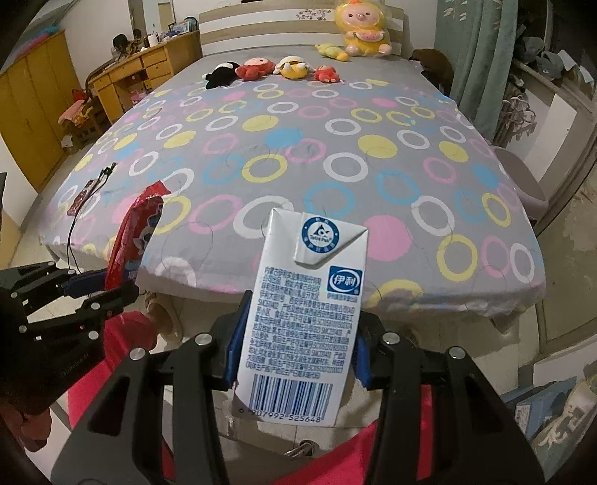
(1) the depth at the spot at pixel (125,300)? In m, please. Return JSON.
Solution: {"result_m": 0.132}
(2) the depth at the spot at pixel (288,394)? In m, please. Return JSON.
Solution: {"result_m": 0.070}
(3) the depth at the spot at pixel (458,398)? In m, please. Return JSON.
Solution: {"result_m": 0.042}
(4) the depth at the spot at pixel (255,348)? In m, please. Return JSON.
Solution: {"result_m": 0.076}
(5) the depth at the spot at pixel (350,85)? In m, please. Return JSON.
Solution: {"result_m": 0.841}
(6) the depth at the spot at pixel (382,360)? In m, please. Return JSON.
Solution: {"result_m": 0.067}
